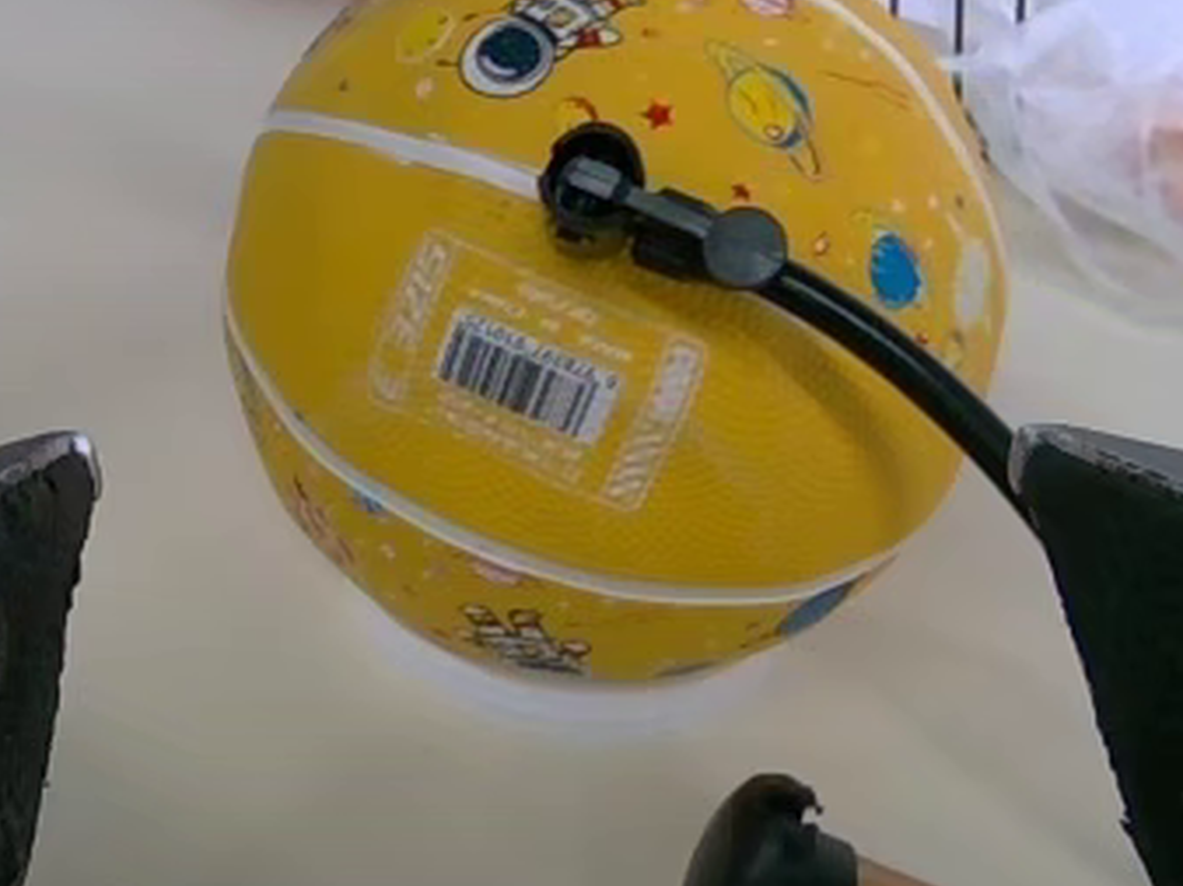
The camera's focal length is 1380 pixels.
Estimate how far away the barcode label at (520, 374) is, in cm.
25.4
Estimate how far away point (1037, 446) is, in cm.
9.8
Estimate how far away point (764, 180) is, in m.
0.25
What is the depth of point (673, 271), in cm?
23.0
